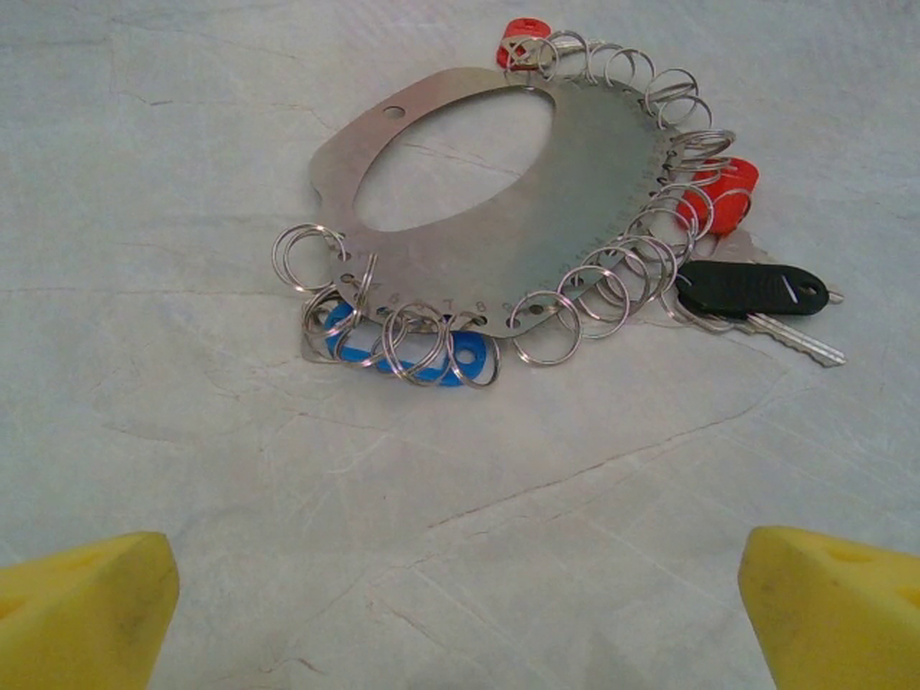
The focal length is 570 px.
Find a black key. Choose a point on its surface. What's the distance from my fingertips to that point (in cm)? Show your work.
Where the fingertips would meet: at (456, 560), depth ≈ 9.3 cm
Black key: at (716, 288), depth ≈ 18.5 cm
Ahead = object depth − fingertip depth = 18.5 − 9.3 = 9.2 cm
Right of the fingertips ≈ 8.7 cm
Down from the fingertips ≈ -5.5 cm
Total distance = √(ahead² + right² + down²) = √(9.2² + 8.7² + (-5.5)²) = 13.8 cm
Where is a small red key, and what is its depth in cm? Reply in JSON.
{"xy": [522, 28], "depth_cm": 28.2}
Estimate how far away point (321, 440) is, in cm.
15.4
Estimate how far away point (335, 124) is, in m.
0.237
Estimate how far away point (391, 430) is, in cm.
15.6
